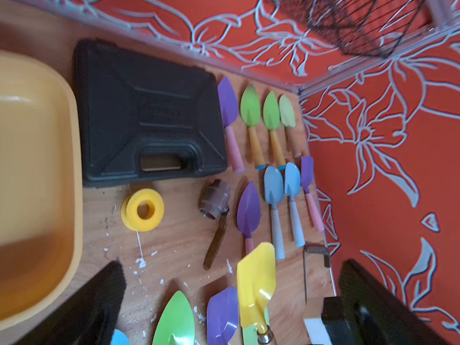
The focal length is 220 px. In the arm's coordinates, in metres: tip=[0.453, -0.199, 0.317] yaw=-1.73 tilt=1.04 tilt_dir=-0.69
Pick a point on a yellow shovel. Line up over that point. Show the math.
Yellow shovel: pixel (256, 266)
Spot straight below the gripper: (87, 247)
Offset right in the image ≈ 0.181 m
Offset up in the image ≈ -0.024 m
Image right, in the arm's axes = (cos(yaw), sin(yaw)) = (cos(-1.73), sin(-1.73)) = (-0.159, -0.987)
Image up, in the arm's axes = (-sin(yaw), cos(yaw)) = (0.987, -0.159)
Move = offset right × image right + offset up × image up = 0.181 × (-0.159, -0.987) + (-0.024) × (0.987, -0.159) = (-0.052, -0.175) m
Goal = tip + move = (0.453, -0.199) + (-0.052, -0.175) = (0.401, -0.374) m
Length of the move = √((-0.052)² + (-0.175)²) = 0.183 m
Lined up before moving (within 0.02 m)? 0.183 ≥ 0.02, so no
